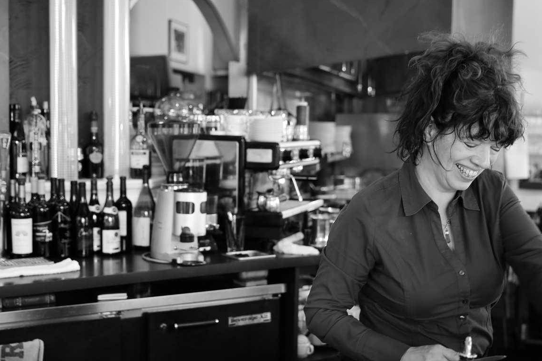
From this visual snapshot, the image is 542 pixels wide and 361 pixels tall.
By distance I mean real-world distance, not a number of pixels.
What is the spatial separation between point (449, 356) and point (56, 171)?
2.35m

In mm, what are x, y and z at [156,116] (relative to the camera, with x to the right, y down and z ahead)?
(-619, -346, 3927)

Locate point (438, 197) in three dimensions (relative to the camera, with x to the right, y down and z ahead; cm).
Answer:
(43, 4, 190)

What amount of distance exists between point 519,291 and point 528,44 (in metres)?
4.30

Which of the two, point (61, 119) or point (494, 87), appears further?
point (61, 119)

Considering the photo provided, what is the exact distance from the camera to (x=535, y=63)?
8.82m

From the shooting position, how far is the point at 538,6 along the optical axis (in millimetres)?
8779

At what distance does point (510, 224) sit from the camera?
1.93 meters

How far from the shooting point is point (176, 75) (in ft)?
19.6

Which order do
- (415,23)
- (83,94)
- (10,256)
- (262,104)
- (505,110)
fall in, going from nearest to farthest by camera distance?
(505,110) < (10,256) < (83,94) < (415,23) < (262,104)

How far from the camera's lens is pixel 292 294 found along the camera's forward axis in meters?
3.35

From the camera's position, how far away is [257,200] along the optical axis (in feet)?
11.9

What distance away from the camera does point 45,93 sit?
3.52m

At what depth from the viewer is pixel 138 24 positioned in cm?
603

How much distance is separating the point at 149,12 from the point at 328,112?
109 inches

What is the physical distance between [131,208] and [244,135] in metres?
0.77

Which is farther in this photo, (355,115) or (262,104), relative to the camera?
(355,115)

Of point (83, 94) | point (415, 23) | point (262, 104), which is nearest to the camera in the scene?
point (83, 94)

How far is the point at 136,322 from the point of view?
2892 millimetres

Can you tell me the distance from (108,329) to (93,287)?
233 millimetres

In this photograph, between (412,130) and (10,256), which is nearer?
(412,130)

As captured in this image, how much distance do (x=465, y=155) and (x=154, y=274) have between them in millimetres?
1554

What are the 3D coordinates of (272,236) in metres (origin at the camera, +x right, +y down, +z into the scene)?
(0.01, 0.27, 3.52)
